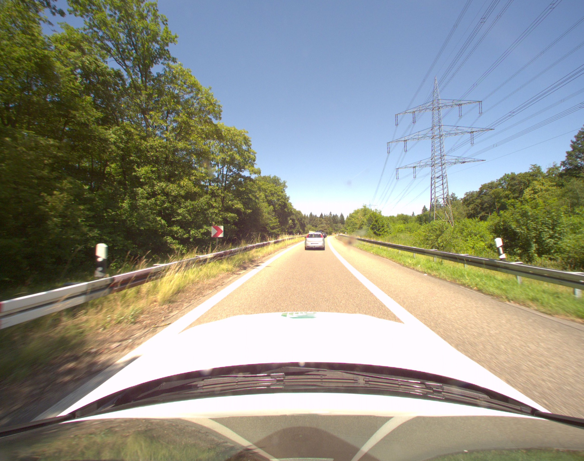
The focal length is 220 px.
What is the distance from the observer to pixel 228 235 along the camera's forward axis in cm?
2984

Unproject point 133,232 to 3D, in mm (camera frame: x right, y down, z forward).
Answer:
(-8966, 185, 12062)

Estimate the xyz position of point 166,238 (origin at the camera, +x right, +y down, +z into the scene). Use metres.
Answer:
(-9.36, 0.63, 15.75)

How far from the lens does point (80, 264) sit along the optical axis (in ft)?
32.2

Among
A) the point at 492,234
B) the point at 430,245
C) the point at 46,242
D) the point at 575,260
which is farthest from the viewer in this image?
the point at 430,245

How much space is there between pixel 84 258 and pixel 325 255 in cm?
1238

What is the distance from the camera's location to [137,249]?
12.1 meters

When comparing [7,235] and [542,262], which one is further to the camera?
[542,262]

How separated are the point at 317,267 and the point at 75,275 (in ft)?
32.3

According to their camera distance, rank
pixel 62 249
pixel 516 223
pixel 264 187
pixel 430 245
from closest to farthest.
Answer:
pixel 62 249 → pixel 516 223 → pixel 430 245 → pixel 264 187

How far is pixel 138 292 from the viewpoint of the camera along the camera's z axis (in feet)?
14.5

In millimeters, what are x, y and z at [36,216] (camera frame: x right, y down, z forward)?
(-8849, -414, 7458)

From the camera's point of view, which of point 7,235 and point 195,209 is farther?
point 195,209

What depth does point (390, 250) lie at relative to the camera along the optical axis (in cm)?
1466

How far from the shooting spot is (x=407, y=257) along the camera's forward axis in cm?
1118

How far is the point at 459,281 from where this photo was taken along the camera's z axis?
20.8ft

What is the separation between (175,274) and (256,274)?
3.27 m

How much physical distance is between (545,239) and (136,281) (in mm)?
17632

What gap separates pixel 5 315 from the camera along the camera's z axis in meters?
2.50

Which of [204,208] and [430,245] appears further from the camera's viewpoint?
[430,245]

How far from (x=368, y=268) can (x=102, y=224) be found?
1377 centimetres

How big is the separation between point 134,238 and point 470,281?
1577 cm

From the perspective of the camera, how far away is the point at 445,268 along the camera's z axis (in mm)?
7724
